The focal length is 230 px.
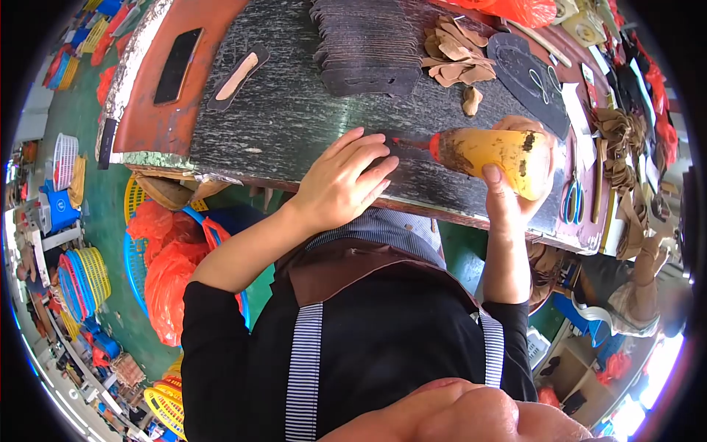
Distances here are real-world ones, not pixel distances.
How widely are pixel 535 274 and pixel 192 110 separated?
1310 millimetres

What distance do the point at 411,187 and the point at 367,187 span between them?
0.074 metres

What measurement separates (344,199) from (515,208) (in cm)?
17.1

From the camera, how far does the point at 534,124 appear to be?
0.127m

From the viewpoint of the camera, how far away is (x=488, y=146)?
0.447 feet

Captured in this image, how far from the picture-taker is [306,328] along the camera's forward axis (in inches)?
7.57

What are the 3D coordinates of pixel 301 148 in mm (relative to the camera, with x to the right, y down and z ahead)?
(-66, -98, 276)

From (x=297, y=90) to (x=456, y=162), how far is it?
0.222m

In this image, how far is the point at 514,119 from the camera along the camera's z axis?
0.453 ft

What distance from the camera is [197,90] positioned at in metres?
0.259

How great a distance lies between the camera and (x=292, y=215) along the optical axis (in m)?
0.269

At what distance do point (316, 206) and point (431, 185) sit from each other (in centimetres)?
15.5

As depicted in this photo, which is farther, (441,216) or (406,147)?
(441,216)

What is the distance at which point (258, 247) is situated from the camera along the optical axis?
261 millimetres

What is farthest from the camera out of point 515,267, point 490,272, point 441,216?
point 441,216

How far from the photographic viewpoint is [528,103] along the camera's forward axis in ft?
0.860

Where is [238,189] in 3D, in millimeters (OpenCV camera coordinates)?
(-591, -183, 1057)

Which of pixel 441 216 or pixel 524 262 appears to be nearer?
pixel 524 262

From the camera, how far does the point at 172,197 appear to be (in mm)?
355

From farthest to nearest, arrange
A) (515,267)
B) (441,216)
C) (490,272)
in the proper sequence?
(441,216)
(490,272)
(515,267)

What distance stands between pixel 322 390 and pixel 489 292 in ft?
0.969

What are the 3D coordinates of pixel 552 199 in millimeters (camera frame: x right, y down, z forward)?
(378, -48, 303)
